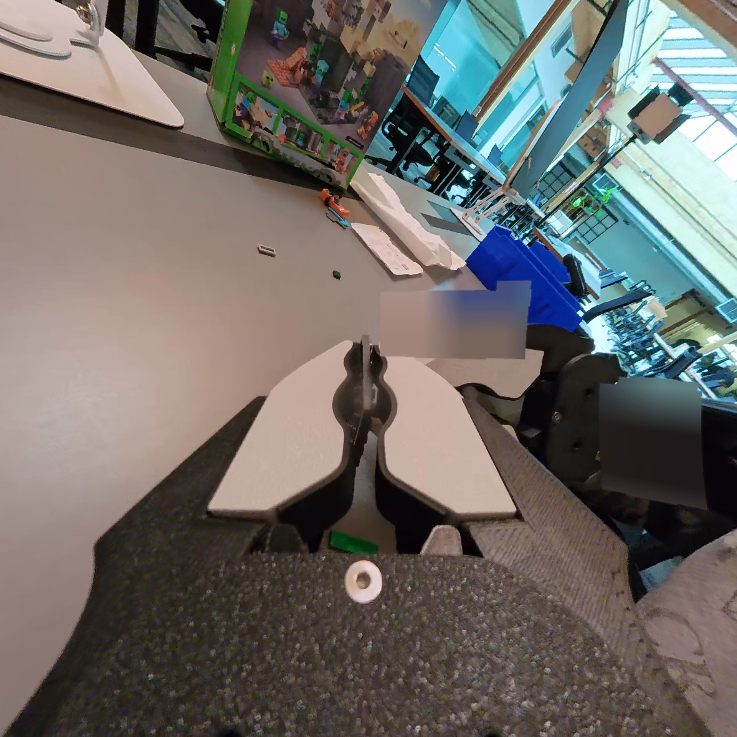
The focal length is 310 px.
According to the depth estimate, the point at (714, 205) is 463.3 centimetres from the camera.
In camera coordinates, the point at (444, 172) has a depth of 367.9 centimetres.
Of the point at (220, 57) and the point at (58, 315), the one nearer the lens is the point at (58, 315).
